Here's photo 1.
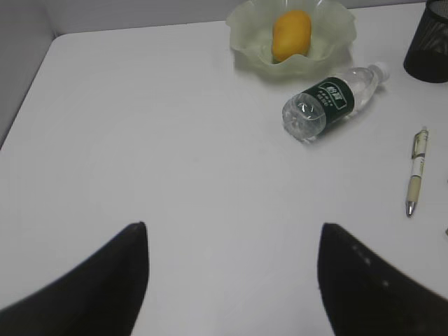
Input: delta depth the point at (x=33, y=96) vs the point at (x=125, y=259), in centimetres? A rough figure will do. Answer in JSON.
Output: {"value_cm": 46}
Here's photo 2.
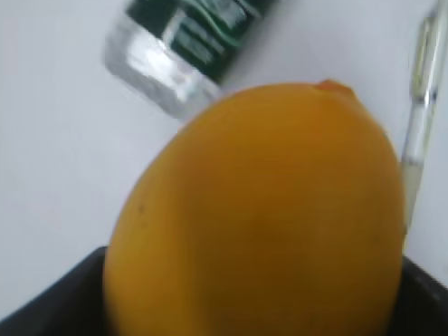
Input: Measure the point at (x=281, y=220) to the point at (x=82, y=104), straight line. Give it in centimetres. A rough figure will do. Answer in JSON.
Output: {"value_cm": 22}
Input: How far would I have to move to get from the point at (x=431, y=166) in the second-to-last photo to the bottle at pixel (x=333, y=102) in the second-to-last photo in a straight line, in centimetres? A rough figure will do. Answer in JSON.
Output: {"value_cm": 14}
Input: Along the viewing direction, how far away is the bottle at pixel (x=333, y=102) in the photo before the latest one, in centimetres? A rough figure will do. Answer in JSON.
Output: {"value_cm": 43}
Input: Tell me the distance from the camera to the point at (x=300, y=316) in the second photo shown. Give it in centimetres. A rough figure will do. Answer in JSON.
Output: {"value_cm": 8}
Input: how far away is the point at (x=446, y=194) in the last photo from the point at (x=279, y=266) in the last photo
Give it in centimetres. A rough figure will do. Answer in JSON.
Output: {"value_cm": 24}
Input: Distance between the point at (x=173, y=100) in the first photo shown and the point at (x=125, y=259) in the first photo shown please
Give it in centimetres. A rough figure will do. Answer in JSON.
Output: {"value_cm": 45}
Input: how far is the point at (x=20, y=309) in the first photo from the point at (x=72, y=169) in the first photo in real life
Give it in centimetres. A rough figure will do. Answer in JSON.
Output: {"value_cm": 41}
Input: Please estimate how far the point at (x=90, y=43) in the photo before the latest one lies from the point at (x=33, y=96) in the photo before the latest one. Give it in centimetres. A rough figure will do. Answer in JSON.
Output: {"value_cm": 16}
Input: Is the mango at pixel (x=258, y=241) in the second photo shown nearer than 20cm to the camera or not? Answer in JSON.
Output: {"value": true}
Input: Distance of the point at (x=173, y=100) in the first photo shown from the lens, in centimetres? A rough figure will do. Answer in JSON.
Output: {"value_cm": 53}
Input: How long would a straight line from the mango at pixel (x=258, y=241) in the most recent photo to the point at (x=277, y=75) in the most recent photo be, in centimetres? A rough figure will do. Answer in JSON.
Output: {"value_cm": 21}
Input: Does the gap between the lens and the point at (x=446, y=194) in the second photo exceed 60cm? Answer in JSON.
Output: {"value": false}
